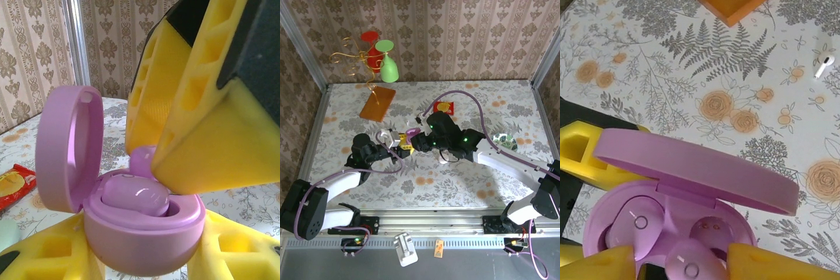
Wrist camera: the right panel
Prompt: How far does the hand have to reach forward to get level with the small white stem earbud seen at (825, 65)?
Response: Approx. 0.258 m.

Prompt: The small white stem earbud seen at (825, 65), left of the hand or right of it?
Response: Right.

